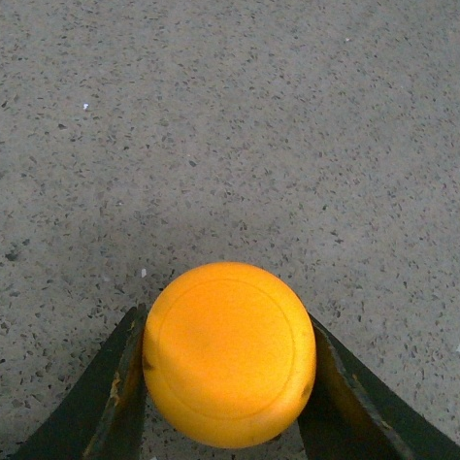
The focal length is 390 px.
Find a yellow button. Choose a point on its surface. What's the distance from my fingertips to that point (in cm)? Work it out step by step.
Where the fingertips would meet: at (209, 314), depth ~ 10.2 cm
Yellow button: at (230, 344), depth ~ 7.9 cm
Forward = object depth - fingertip depth = 7.9 - 10.2 = -2.3 cm
Right of the fingertips ~ 0.2 cm
Down from the fingertips ~ 0.1 cm
Distance = sqrt(forward**2 + right**2 + down**2) = sqrt((-2.3)**2 + 0.2**2 + 0.1**2) = 2.3 cm
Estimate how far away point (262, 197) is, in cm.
18.6
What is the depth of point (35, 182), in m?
0.166
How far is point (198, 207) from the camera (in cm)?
17.7
